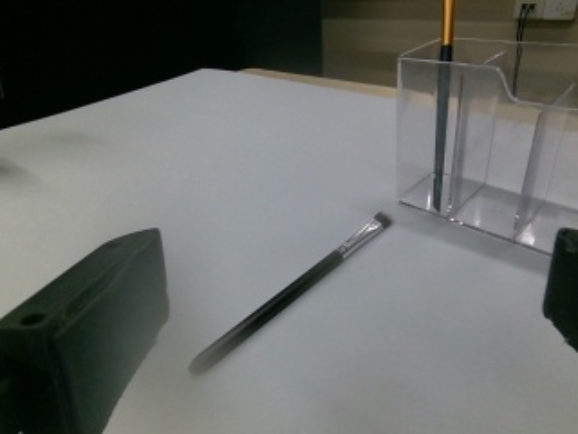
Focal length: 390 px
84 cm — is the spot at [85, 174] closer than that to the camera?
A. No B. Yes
B. Yes
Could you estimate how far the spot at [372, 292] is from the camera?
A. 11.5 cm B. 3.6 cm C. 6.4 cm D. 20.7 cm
D. 20.7 cm
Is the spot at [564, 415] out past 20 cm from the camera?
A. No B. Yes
A. No
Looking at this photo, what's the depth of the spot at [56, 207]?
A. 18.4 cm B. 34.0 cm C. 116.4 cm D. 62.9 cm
B. 34.0 cm
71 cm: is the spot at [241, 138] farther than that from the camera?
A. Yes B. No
B. No
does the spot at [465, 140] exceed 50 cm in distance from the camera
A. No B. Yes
A. No
